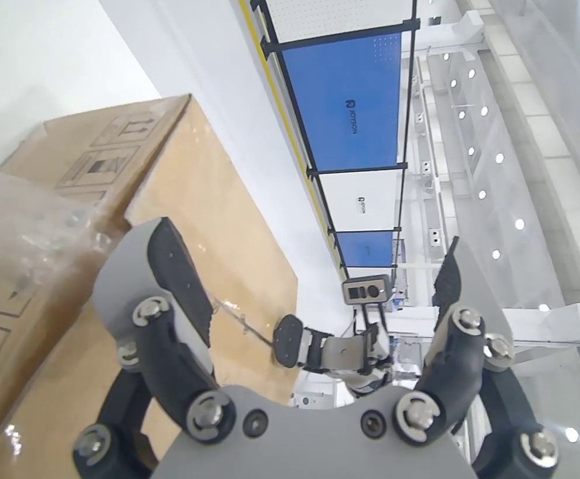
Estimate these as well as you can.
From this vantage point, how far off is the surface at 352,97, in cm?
242cm
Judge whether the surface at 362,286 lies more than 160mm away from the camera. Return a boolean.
true
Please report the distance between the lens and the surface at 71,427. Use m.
0.13m
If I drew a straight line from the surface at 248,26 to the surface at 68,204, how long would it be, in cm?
233cm
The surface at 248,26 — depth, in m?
1.93m
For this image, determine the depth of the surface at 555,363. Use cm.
528cm
